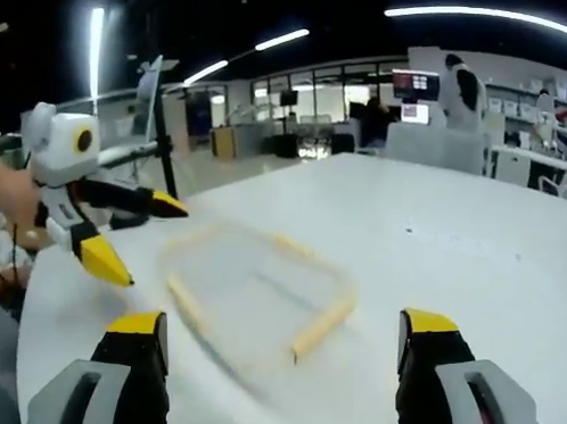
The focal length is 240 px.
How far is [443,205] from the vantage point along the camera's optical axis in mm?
460

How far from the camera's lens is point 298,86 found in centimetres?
514.3

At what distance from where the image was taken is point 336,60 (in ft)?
14.946

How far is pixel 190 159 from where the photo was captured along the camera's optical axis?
465.7cm

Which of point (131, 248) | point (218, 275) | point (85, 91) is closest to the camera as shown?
point (218, 275)

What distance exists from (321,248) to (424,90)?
3.122 m

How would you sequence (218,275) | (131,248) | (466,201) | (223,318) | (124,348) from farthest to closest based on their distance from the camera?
(466,201) > (131,248) > (218,275) > (223,318) > (124,348)

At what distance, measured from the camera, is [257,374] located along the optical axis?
166mm

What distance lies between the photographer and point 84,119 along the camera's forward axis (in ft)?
0.544

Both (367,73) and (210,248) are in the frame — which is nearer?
(210,248)

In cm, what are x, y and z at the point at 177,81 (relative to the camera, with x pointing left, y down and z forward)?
(240.6, -293.5, 447.9)

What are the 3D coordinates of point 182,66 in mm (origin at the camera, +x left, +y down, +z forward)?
(2228, -3201, 4282)

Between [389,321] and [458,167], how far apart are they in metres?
0.816

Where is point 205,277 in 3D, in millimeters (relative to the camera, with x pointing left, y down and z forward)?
(100, 86, 291)

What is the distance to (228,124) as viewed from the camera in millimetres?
4841

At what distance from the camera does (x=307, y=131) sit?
488.7 centimetres

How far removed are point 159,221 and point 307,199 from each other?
0.328 m

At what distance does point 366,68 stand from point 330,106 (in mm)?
1231

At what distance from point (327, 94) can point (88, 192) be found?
220.52 inches

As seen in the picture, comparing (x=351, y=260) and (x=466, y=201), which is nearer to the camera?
(x=351, y=260)

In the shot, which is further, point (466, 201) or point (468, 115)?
point (468, 115)

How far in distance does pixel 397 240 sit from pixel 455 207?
0.235 meters

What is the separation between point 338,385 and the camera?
151mm
